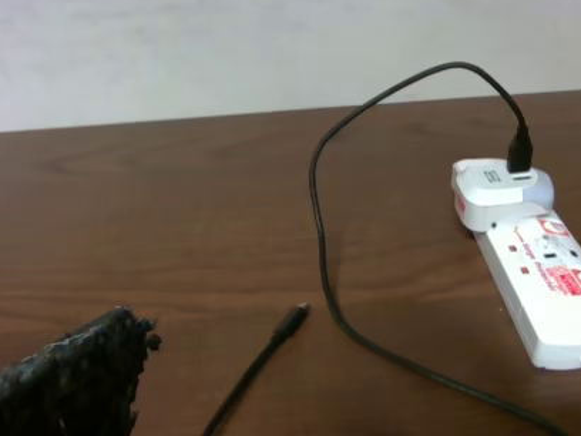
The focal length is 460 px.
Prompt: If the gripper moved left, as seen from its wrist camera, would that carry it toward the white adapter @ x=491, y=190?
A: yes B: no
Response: B: no

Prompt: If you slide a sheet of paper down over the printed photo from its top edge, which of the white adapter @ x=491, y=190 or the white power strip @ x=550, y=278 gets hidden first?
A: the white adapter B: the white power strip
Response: A: the white adapter

